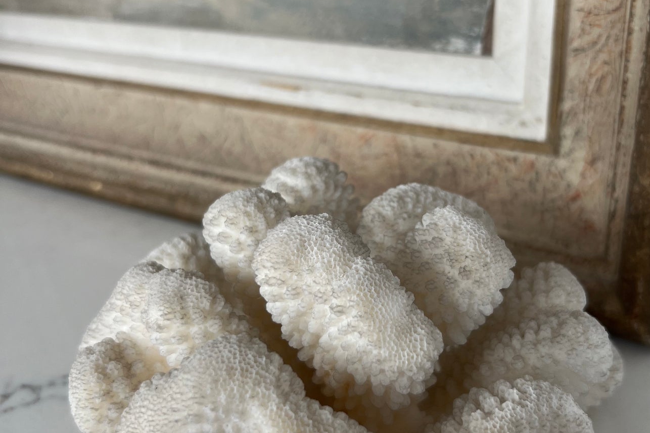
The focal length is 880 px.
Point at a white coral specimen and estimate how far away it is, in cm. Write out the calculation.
Position in the image: (361, 348)
Endpoints: (85, 337), (591, 426)
Apparent size = √((591 - 85)² + (426 - 337)²) = 514 px
Physical size ≈ 14.0 cm
Distance from the camera = focal length · physical size / apparent size = 880 · 14.0 / 514 = 24.0 cm
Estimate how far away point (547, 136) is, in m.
0.32
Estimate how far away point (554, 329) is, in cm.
26.5
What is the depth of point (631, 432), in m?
0.30
